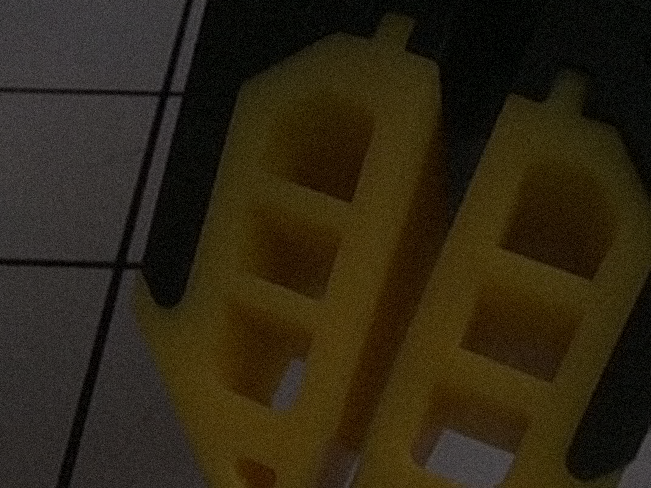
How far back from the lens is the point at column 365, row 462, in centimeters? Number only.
10.2
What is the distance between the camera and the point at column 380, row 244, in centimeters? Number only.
10.2
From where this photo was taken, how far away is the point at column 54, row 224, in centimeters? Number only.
35.1
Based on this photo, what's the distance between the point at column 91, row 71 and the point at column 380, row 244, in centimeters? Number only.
34.4
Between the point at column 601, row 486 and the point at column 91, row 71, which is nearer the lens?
point at column 601, row 486
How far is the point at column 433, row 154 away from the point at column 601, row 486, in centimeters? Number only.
4.1
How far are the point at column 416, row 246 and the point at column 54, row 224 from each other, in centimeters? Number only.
26.1
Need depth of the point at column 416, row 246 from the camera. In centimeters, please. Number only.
11.5
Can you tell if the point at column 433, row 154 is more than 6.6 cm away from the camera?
yes
